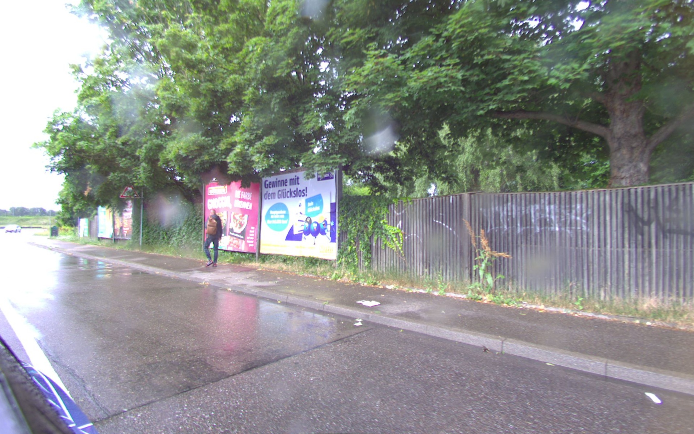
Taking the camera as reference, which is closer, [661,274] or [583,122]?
[661,274]

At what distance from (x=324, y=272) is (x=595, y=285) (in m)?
5.77

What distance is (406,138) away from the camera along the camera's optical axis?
7.33 m

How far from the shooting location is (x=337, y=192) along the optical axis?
964 cm

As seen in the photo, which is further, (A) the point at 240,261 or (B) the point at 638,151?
(A) the point at 240,261

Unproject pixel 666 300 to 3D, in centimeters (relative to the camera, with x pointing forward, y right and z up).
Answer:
(535, 481, -122)

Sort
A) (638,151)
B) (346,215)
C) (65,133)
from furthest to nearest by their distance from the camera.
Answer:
1. (65,133)
2. (346,215)
3. (638,151)

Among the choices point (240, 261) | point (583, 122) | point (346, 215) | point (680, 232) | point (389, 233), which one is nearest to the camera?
point (680, 232)

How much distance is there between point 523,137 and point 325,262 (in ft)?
19.4

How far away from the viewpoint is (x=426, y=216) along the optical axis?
26.5 ft

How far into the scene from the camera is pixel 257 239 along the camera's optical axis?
12.1 m

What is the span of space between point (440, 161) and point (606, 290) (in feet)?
17.1

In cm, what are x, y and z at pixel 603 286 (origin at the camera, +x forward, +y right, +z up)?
(586, 425, -112)

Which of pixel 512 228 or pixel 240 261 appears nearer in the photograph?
pixel 512 228

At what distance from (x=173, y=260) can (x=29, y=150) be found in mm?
6914

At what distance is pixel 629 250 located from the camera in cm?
566

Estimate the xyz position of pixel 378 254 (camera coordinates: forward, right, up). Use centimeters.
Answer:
(895, 91, -93)

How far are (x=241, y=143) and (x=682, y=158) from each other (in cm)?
990

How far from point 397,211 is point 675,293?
4.99 metres

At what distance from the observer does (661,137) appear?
22.3ft

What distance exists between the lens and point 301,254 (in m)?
10.6

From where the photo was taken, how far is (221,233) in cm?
1149

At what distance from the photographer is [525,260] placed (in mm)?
6667
